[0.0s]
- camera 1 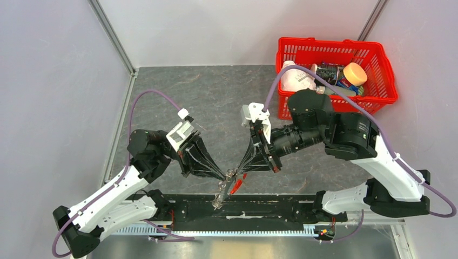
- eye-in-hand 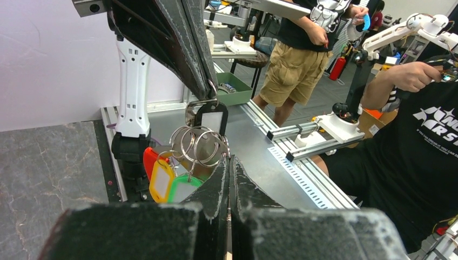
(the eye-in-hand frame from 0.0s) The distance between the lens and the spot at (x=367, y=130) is 2051mm.
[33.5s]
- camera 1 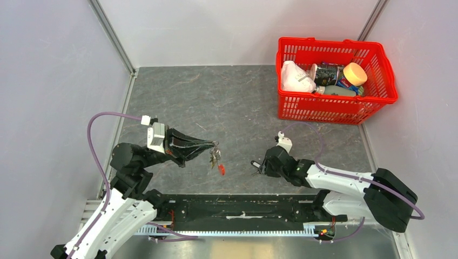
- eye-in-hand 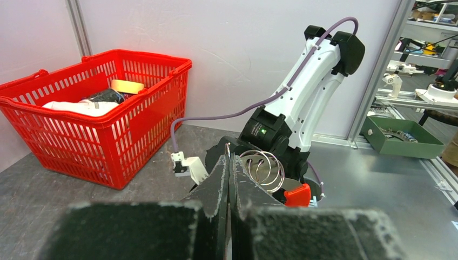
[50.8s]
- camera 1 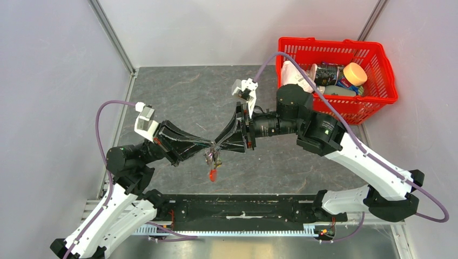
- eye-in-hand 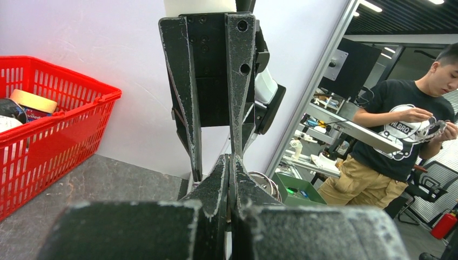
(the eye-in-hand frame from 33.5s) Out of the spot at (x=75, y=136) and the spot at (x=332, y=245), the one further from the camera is the spot at (x=75, y=136).
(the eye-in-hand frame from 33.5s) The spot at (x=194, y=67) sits 835mm from the camera.
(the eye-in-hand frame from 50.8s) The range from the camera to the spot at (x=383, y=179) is 1479mm.
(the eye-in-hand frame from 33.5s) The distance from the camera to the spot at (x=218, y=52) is 793mm.
